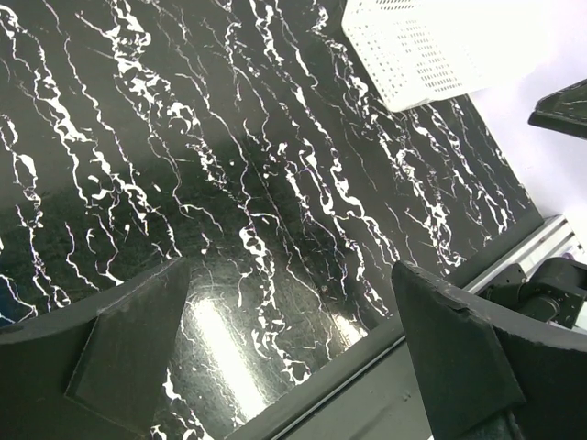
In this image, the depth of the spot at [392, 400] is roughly 47.0 cm.
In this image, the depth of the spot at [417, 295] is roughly 12.2 cm.
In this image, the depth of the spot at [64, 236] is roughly 37.9 cm.
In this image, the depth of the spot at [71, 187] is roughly 39.4 cm.
